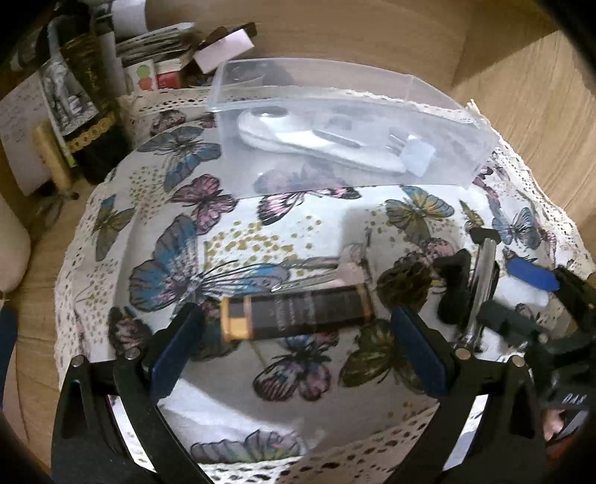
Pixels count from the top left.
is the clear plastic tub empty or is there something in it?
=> it's not empty, there's a white object lying in it.
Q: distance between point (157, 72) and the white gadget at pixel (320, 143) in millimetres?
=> 215mm
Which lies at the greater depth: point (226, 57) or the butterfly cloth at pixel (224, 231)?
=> point (226, 57)
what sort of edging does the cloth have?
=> it has a pale lacy trim with little holes in it.
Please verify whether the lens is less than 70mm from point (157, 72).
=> no
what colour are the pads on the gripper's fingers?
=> dark blue
